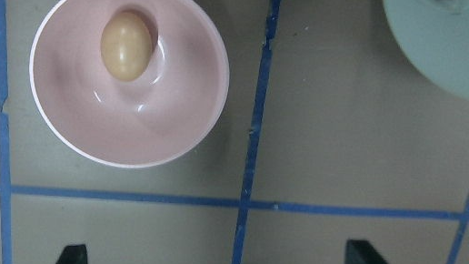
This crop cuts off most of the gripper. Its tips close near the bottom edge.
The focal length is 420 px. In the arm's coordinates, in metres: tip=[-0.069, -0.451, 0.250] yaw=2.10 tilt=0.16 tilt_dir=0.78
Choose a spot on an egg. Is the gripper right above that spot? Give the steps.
Egg: at (126, 41)
Where the gripper would land: (187, 109)
Gap right in the image ≈ -0.047 m
Gap up in the image ≈ 0.058 m
Image right, in the arm's axes = (cos(yaw), sin(yaw)) = (cos(2.10), sin(2.10)) = (-0.505, 0.863)
Image up, in the arm's axes = (-sin(yaw), cos(yaw)) = (-0.863, -0.505)
Move = gap right × image right + gap up × image up = -0.047 × (-0.505, 0.863) + 0.058 × (-0.863, -0.505) = (-0.026, -0.070) m
Target = tip + move = (-0.069, -0.451) + (-0.026, -0.070) = (-0.095, -0.521) m
Length of the move = √((-0.026)² + (-0.070)²) = 0.075 m
Lined up (within 0.02 m)? 0.075 ≥ 0.02, so no
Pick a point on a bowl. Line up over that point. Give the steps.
Bowl: at (140, 123)
Where the gripper would land: (187, 109)
Gap right in the image ≈ -0.041 m
Gap up in the image ≈ -0.017 m
Image right, in the arm's axes = (cos(yaw), sin(yaw)) = (cos(2.10), sin(2.10)) = (-0.505, 0.863)
Image up, in the arm's axes = (-sin(yaw), cos(yaw)) = (-0.863, -0.505)
Move = gap right × image right + gap up × image up = -0.041 × (-0.505, 0.863) + (-0.017) × (-0.863, -0.505) = (0.035, -0.027) m
Target = tip + move = (-0.069, -0.451) + (0.035, -0.027) = (-0.034, -0.478) m
Length of the move = √(0.035² + (-0.027)²) = 0.044 m
Lined up before moving (within 0.02 m)? 0.044 ≥ 0.02, so no
